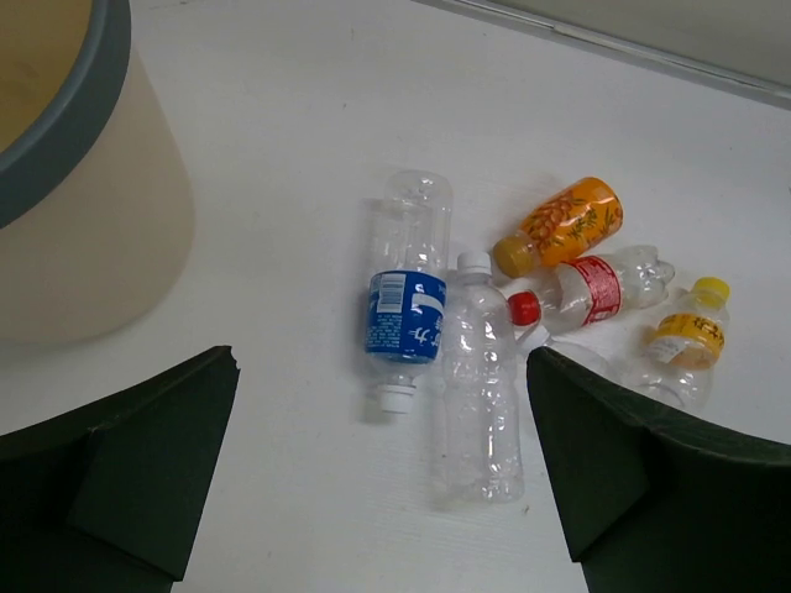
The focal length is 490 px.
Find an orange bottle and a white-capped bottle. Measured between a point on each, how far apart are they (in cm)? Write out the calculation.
Orange bottle: pixel (581, 215), depth ≈ 43.8 cm
White-capped bottle: pixel (413, 213), depth ≈ 43.8 cm
Gap in the image plane ≈ 15.3 cm
Depth gap = 43.8 − 43.8 = 0.0 cm
Distance = √(gap in the image plane² + depth gap²) = √(15.3² + 0.0²) = 15.3 cm
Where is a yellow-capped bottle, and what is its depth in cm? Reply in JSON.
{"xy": [671, 373], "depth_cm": 42.2}
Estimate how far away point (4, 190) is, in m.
0.185
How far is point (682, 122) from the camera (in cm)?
56.1
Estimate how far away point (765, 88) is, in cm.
60.1
